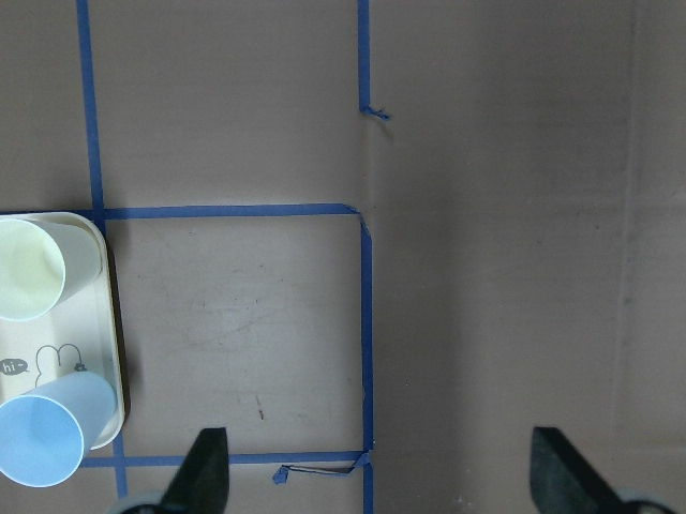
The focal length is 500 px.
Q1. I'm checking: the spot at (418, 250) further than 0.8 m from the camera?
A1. no

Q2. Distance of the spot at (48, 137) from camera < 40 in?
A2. yes

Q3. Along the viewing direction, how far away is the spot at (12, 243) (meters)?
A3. about 0.441 m

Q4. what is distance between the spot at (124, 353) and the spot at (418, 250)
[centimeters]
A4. about 29.2 cm

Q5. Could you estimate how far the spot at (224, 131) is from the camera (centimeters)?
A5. about 44.0 cm

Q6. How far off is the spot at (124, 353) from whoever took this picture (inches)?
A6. about 18.5 in

